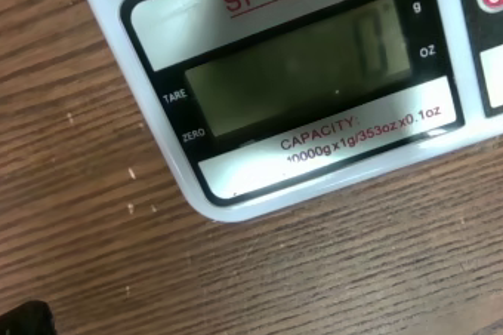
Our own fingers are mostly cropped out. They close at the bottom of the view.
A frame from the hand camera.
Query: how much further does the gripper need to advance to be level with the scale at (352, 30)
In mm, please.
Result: 41 mm
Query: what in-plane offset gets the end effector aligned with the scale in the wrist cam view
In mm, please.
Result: 14 mm right, 50 mm up
